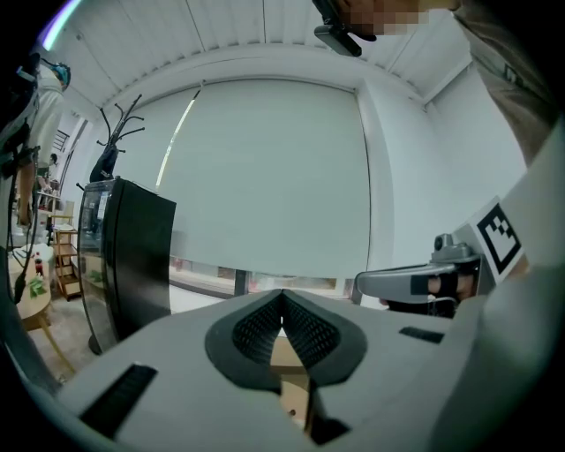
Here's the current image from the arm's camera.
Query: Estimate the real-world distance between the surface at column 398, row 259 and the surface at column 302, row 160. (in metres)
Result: ~0.934 m.
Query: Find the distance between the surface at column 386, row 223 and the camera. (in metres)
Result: ~0.752 m.
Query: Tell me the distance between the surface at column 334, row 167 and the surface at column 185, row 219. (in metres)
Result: ~1.164 m.
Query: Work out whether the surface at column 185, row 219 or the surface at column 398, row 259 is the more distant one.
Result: The surface at column 185, row 219.
